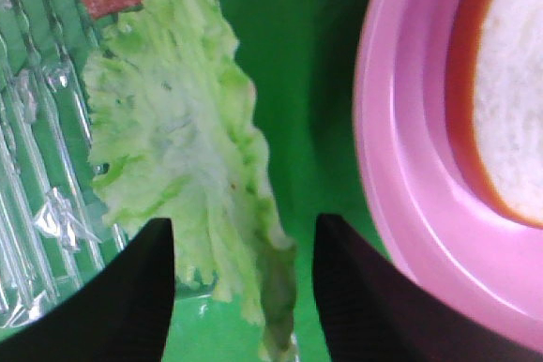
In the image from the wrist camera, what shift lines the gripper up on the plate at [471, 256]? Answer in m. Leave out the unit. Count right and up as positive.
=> [+0.079, -0.026]
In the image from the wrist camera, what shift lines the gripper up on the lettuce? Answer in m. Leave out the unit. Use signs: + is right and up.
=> [-0.020, +0.009]
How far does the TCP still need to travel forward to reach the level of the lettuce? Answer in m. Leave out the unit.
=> 0.046
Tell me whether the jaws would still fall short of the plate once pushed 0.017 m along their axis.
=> yes
